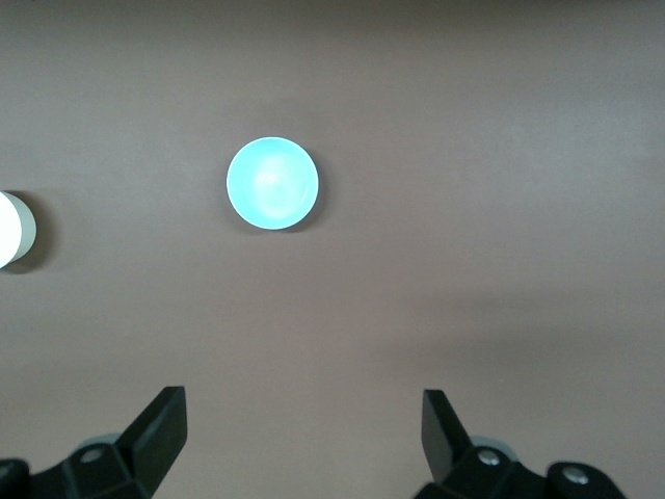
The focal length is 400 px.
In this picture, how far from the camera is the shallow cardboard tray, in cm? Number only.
not in this picture
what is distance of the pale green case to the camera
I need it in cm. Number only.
no pale green case visible
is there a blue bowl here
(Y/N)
Y
